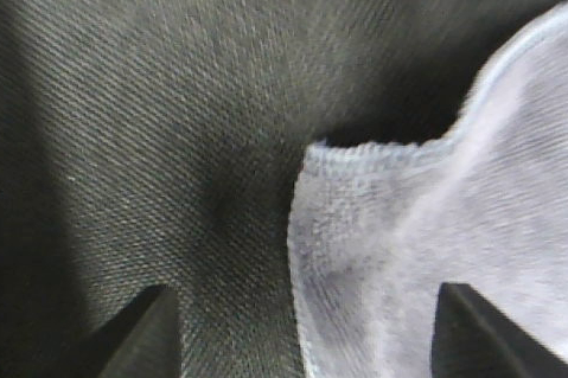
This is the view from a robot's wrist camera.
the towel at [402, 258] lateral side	right
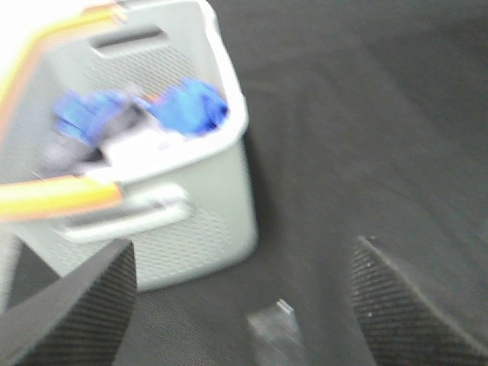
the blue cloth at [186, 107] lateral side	left
